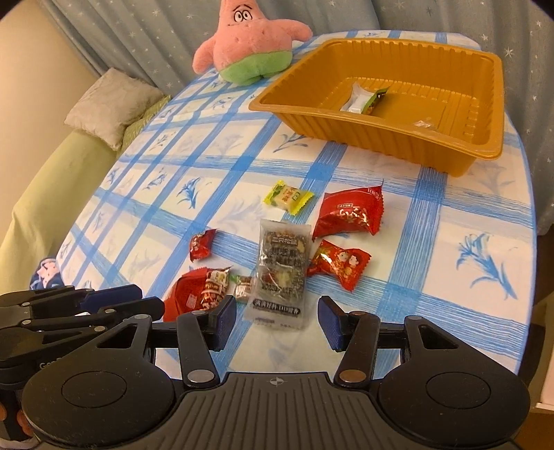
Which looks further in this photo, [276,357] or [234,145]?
[234,145]

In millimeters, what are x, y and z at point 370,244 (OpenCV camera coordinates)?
(78, 4, 206)

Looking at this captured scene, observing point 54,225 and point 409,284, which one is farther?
point 54,225

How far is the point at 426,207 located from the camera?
201mm

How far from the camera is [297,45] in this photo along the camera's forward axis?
1.796ft

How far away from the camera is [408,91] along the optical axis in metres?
0.284

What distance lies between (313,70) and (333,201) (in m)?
0.240

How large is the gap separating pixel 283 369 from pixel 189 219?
0.219 meters

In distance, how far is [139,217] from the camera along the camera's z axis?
14.82 inches

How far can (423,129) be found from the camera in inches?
6.49

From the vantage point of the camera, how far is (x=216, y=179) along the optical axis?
0.342 m

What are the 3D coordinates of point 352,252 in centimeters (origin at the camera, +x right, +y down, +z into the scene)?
(5.8, 1.0, 19.3)

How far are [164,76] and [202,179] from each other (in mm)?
1137

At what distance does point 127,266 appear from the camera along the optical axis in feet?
1.066

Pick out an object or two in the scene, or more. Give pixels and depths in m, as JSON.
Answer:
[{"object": "orange tray", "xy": [346, 128], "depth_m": 0.239}, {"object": "dark bar", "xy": [282, 273], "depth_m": 0.196}, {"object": "white-green packet", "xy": [362, 99], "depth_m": 0.274}, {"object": "yellow-green candy", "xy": [289, 197], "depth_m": 0.252}, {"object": "small red candy", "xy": [202, 244], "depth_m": 0.263}]

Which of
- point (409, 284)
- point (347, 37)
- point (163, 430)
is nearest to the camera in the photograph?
point (163, 430)

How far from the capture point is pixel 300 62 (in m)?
0.309
